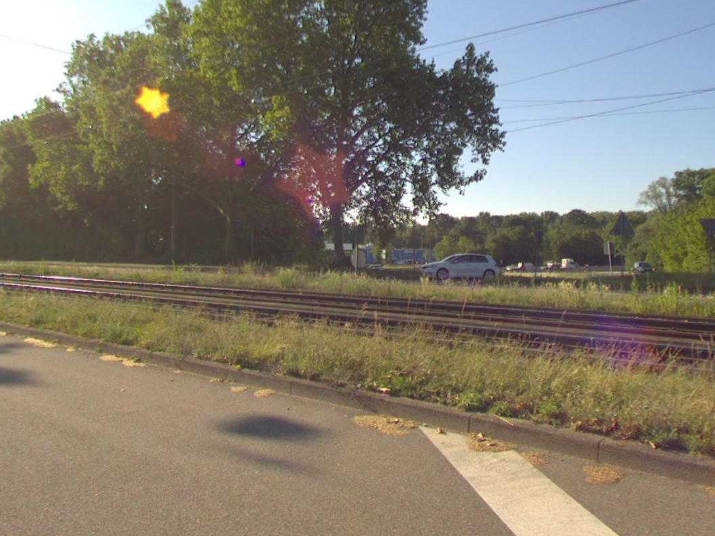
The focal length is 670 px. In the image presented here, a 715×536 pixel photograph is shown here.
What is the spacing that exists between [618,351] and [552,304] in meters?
5.15

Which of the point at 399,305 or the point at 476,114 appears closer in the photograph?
the point at 399,305

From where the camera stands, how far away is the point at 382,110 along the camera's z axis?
35.4 metres

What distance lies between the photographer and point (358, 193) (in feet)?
138

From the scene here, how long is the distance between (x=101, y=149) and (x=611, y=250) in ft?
112

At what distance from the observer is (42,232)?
218ft

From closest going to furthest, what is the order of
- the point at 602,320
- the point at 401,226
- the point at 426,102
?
the point at 602,320 < the point at 426,102 < the point at 401,226

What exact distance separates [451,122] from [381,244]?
12.7 metres

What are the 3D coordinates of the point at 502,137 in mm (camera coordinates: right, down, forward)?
(7726, -6790, 35320)

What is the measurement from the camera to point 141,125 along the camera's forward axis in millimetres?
39219

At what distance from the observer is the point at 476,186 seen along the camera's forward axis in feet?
132

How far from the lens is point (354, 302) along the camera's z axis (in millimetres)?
16273

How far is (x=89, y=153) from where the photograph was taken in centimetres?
4844

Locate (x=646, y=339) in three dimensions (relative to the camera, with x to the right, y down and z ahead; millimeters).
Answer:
(4025, 972, 9295)

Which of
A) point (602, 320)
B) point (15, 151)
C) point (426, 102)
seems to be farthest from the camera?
point (15, 151)

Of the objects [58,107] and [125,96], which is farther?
[58,107]

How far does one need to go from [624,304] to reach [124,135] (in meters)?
34.5

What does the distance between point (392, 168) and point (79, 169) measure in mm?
29283

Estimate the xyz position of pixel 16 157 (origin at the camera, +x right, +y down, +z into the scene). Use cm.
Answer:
(-3314, -1048, 6616)

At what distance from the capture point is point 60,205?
197 ft

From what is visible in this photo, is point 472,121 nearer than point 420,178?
Yes

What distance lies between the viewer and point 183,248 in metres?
55.8

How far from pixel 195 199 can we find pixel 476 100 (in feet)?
89.7
